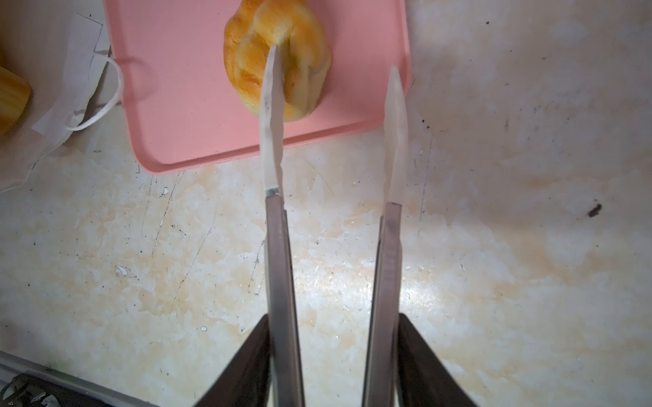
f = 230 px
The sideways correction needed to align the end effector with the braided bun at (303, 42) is 0.5 in to the left.
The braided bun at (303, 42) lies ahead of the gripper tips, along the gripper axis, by 4.0 in.
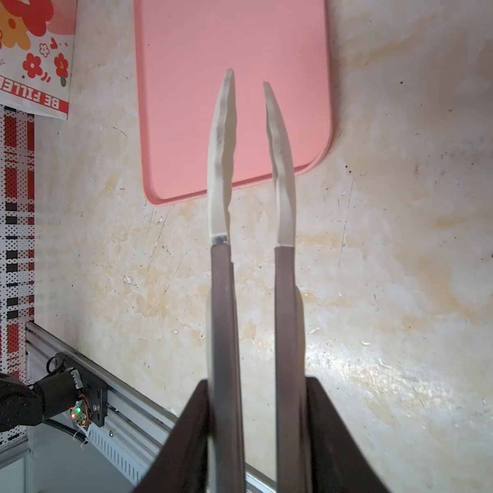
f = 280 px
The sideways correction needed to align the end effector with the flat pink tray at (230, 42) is 0.9 in to the left.
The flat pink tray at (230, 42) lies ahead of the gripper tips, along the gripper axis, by 11.6 in.
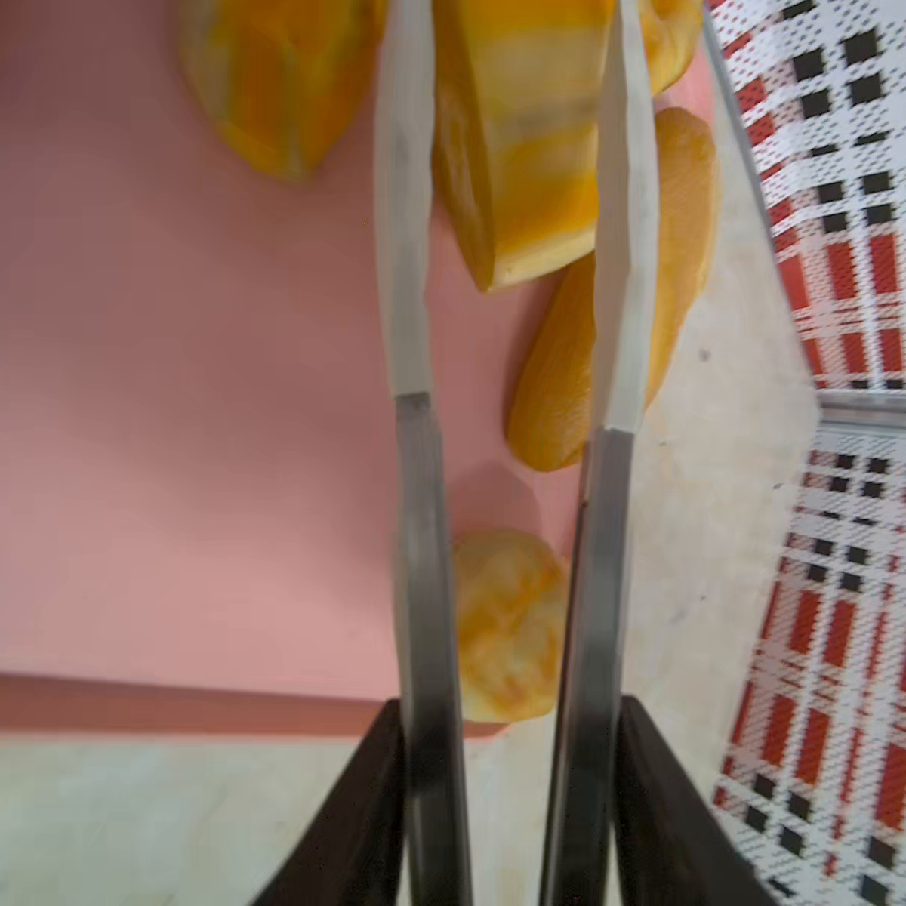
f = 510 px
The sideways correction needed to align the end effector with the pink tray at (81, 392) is 4.2 in to the left.
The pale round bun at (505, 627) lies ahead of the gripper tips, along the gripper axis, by 3.3 in.
